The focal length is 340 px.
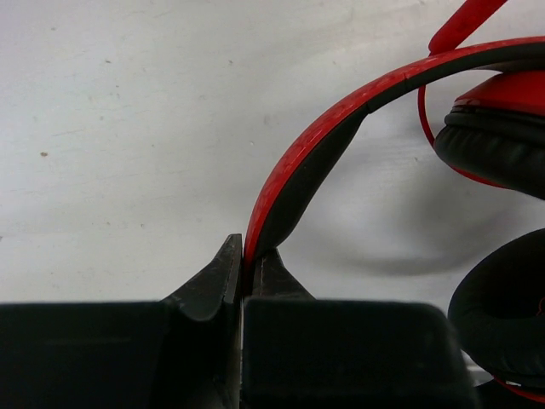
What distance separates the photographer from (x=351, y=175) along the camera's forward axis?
0.236 meters

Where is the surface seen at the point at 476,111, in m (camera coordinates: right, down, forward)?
(0.079, -0.036, 0.125)

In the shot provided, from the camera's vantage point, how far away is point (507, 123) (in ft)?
0.374

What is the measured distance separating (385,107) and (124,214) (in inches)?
8.90

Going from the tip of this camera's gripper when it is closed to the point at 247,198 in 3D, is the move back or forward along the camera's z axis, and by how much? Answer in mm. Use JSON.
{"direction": "forward", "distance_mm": 111}

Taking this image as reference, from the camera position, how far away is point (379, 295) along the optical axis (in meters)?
0.265

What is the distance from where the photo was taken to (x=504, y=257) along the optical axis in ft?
0.541

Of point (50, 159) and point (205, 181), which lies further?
point (50, 159)

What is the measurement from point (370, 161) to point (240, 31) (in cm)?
12.3

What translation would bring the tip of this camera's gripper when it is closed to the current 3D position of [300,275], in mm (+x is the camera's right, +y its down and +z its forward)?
(33, 39, 125)

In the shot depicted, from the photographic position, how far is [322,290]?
0.275m

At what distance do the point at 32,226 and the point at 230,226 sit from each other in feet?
0.667

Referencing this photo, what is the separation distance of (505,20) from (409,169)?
96 mm

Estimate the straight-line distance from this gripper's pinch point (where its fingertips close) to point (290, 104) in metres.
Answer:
0.120

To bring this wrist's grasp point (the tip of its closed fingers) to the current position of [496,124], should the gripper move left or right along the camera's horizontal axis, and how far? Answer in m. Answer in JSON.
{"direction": "right", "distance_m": 0.086}

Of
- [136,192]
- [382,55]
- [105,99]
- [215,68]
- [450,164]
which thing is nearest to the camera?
[450,164]

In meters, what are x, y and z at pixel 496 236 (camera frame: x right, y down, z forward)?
(0.159, 0.020, 0.228)

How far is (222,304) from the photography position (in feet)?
0.250

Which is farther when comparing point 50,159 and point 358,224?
point 50,159

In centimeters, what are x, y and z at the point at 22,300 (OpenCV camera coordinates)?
(-26.8, 10.2, 36.3)

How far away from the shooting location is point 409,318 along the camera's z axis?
0.111ft

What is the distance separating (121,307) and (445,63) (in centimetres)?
11.5

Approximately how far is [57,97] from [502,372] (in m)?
0.335

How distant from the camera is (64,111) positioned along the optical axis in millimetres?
269

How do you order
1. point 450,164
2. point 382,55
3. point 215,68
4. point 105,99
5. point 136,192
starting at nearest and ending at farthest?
point 450,164 < point 382,55 < point 215,68 < point 105,99 < point 136,192

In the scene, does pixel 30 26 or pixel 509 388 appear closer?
pixel 509 388

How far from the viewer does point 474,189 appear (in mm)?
221
